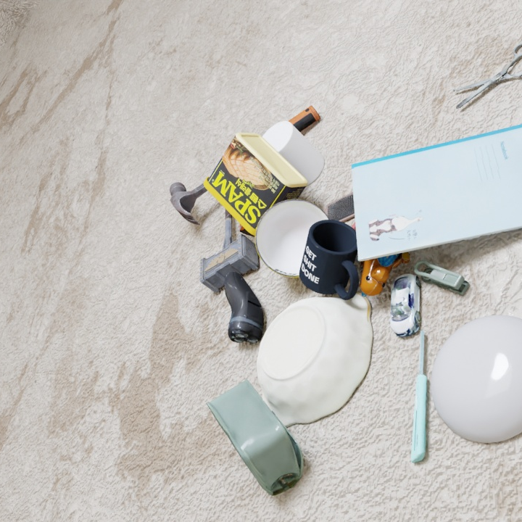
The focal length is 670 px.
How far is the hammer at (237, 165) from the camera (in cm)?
120.7
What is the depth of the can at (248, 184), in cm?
105.4
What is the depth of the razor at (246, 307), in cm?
103.9
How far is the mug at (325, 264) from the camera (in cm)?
90.8
